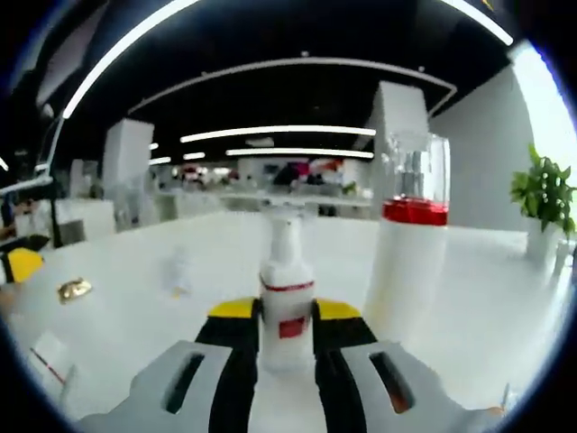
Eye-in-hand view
between the point at (412, 281) and the point at (225, 296) which is further from camera
Options: the point at (225, 296) | the point at (412, 281)
Answer: the point at (225, 296)
How far off is the point at (141, 132) from whoever took this picture?
Options: 337.6 centimeters | 653.8 centimeters
Answer: 337.6 centimeters
is the point at (345, 183) nearer to camera compared to the point at (297, 327)
Options: No | Yes
Answer: No
Depth estimate for the point at (360, 120), please.
Options: 998.7 centimeters | 605.1 centimeters | 366.6 centimeters
Answer: 366.6 centimeters
